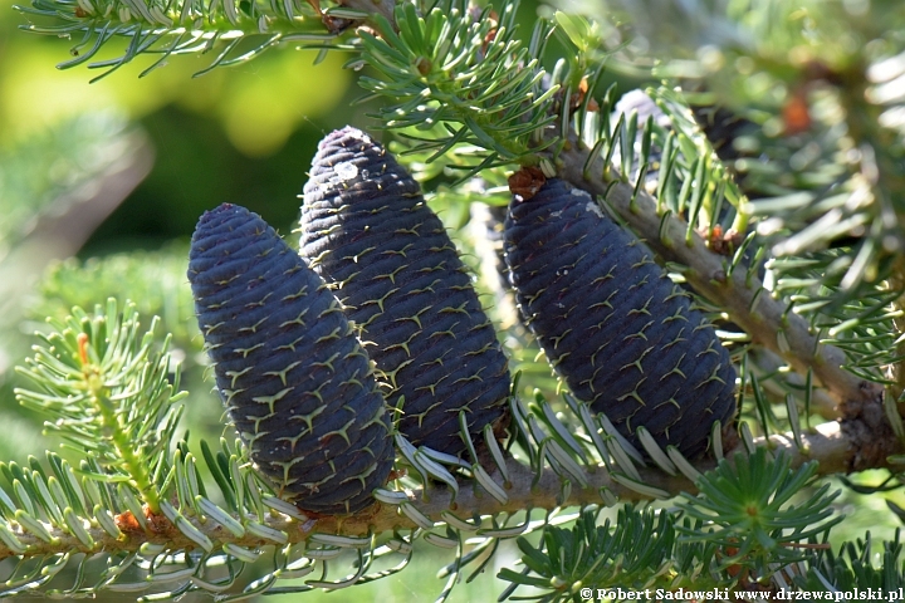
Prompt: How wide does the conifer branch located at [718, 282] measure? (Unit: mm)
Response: 8 mm

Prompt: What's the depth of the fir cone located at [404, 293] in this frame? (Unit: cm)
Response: 22.2 cm

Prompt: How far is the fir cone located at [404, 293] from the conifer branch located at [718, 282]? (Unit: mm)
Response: 59 mm

